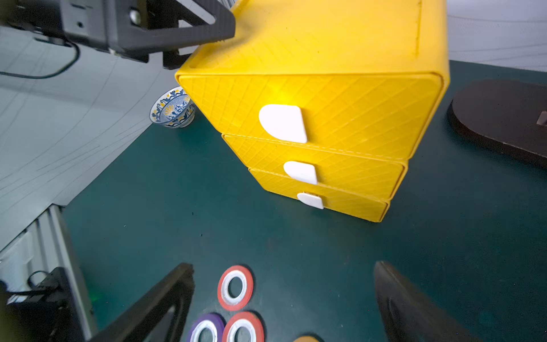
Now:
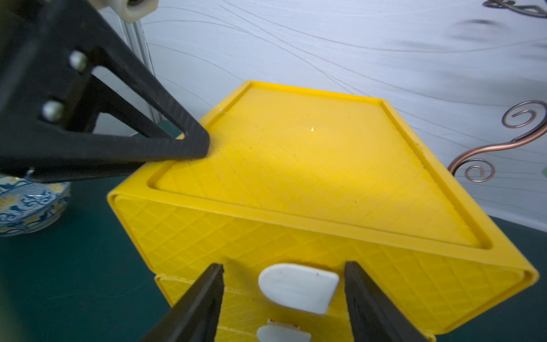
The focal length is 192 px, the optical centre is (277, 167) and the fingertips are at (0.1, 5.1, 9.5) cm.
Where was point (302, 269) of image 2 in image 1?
[277, 106]
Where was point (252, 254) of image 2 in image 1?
[255, 107]
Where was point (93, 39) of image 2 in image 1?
out of view
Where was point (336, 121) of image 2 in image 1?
out of view
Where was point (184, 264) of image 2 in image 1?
[228, 122]
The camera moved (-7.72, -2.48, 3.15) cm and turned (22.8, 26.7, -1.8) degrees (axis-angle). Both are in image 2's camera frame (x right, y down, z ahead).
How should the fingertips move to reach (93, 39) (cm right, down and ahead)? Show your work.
Same point in image 1: out of view, so can't triangulate
Depth ≈ 7.7 cm
Right of the camera ≈ -7.4 cm
Down from the camera ≈ -4.8 cm
Offset = (right, down, depth) - fingertips = (-7.4, -4.8, 7.7) - (0.1, 5.1, 9.5) = (-7.5, -9.9, -1.8) cm
Between the fingers? no
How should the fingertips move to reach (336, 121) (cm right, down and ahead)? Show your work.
Same point in image 1: out of view, so can't triangulate
Depth ≈ 18.1 cm
Right of the camera ≈ 5.5 cm
Down from the camera ≈ -4.0 cm
Offset = (right, down, depth) - fingertips = (5.5, -4.0, 18.1) - (0.1, 5.1, 9.5) = (5.4, -9.1, 8.6) cm
Between the fingers? no
